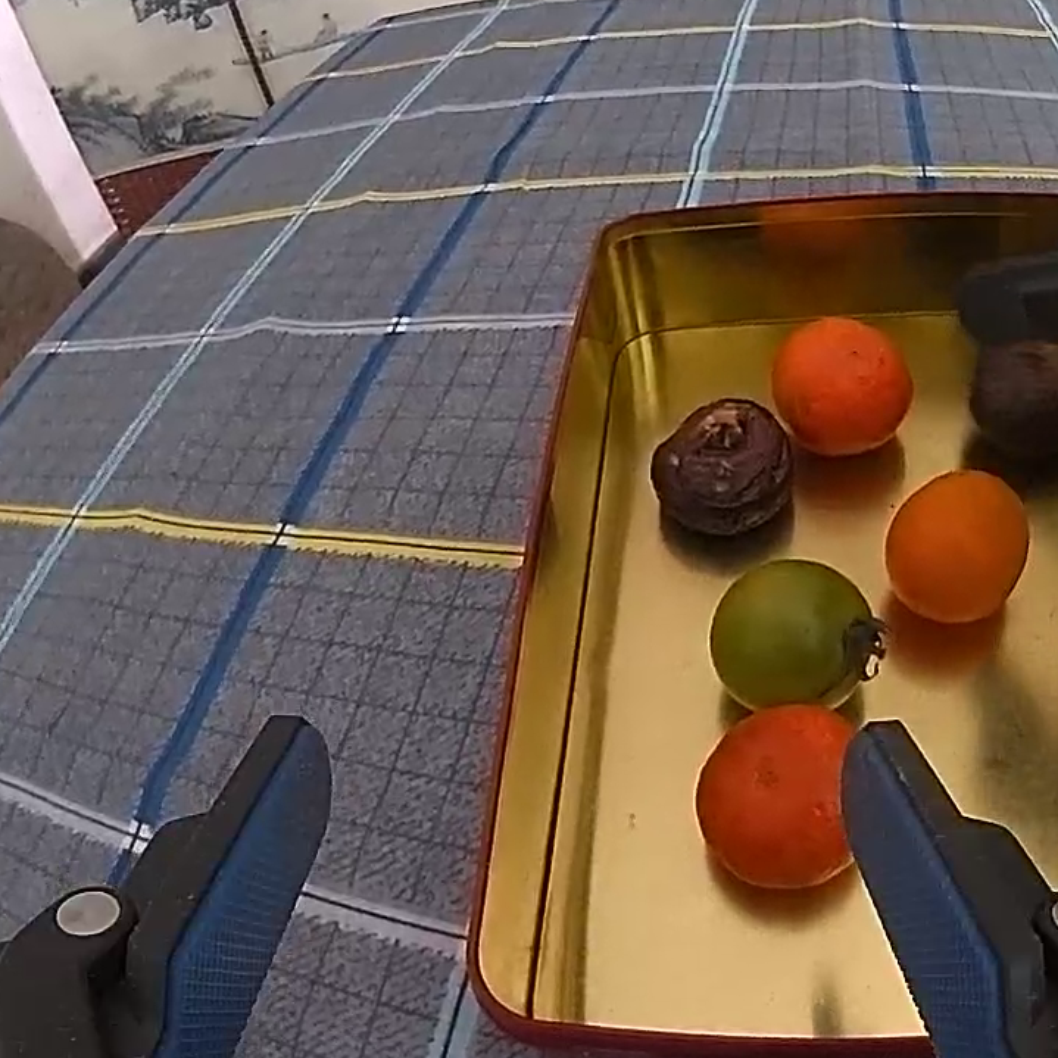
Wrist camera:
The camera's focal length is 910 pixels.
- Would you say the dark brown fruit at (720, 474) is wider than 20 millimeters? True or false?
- true
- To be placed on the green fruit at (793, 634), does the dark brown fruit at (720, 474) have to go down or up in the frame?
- down
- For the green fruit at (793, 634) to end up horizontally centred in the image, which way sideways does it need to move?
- left
